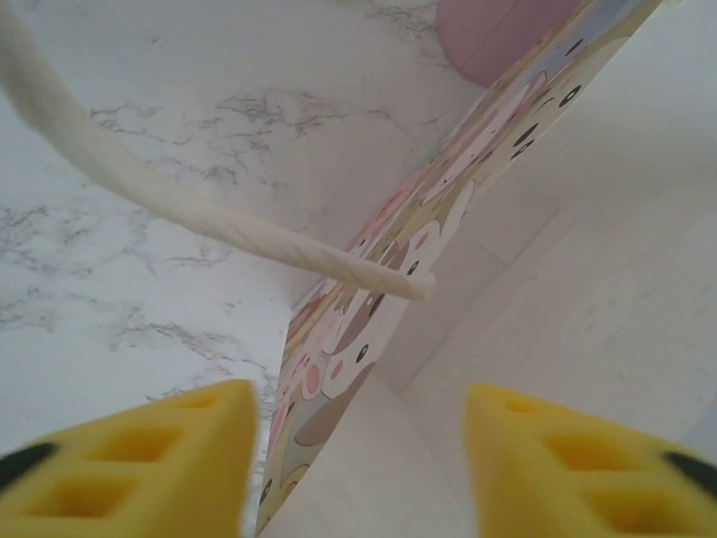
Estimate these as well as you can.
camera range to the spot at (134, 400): 34cm.
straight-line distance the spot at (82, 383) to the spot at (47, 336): 4cm.
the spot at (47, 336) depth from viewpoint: 33cm.
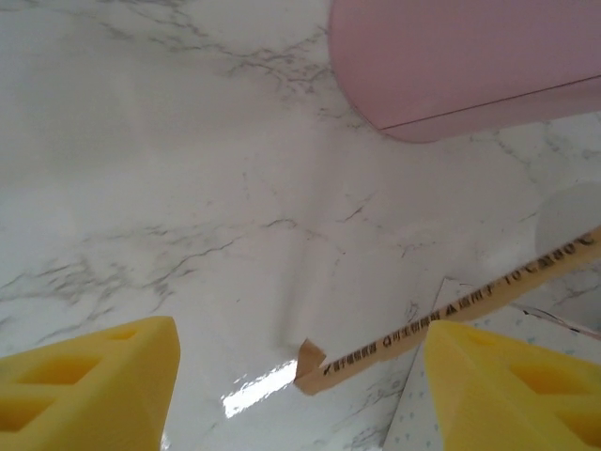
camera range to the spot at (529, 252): 24cm.
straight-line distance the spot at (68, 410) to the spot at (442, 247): 20cm.
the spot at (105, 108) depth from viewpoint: 15cm.
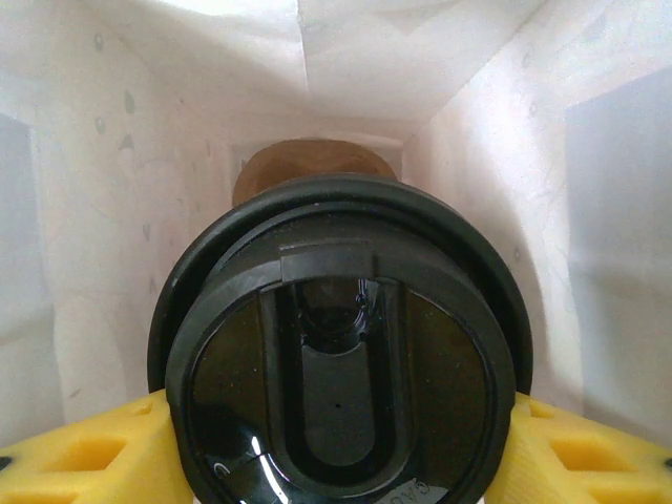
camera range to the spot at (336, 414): 8cm.
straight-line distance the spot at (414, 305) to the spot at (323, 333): 2cm.
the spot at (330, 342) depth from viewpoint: 8cm.
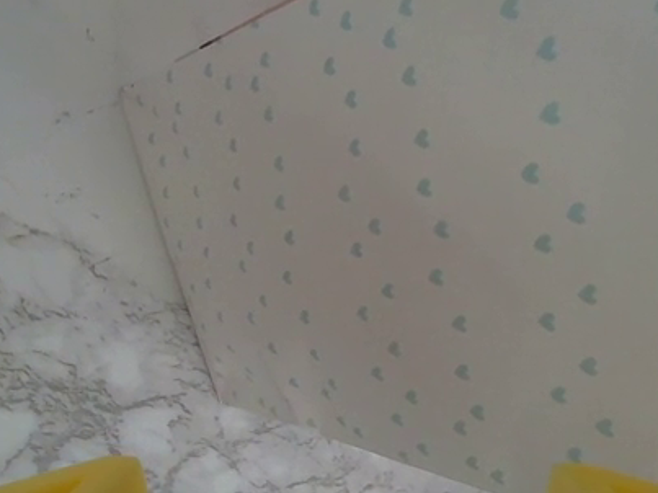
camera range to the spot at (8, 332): 18cm.
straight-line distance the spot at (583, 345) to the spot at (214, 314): 12cm.
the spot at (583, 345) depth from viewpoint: 11cm.
